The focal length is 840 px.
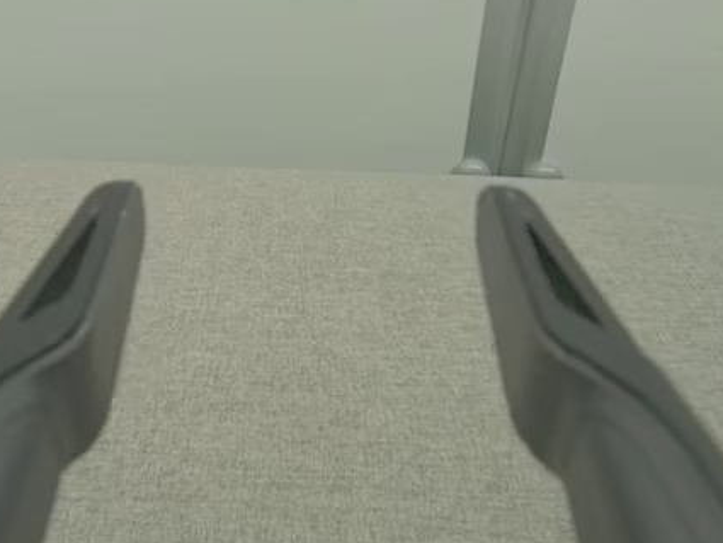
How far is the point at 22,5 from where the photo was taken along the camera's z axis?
0.688 metres

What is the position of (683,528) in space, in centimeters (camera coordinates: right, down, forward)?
(2.5, 2.0, 7.0)

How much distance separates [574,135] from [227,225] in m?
0.487

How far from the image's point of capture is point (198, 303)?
348 millimetres

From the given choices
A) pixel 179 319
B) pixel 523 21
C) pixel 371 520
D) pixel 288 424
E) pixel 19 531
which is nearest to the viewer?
pixel 19 531

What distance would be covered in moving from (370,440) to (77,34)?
21.86 inches

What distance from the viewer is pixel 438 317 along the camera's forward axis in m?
0.354

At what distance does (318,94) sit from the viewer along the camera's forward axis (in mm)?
757

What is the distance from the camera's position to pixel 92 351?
8.2 centimetres

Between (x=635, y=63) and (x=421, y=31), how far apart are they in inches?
7.81

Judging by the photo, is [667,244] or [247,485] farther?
[667,244]

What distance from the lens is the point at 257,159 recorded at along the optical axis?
785mm

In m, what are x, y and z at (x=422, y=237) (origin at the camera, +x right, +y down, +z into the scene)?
(0.030, -0.018, 0.411)

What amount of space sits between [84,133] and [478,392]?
56.6 centimetres

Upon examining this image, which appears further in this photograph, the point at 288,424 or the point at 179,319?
the point at 179,319

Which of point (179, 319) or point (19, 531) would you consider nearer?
point (19, 531)

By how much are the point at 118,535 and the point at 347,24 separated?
0.559m

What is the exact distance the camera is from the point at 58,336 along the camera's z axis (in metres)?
0.078

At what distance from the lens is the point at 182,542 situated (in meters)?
0.254

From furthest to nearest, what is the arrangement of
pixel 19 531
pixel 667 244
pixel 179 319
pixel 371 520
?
pixel 667 244, pixel 179 319, pixel 371 520, pixel 19 531

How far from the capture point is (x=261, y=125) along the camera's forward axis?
30.31 inches

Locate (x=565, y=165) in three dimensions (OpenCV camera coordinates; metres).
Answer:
(0.196, -0.104, 0.818)
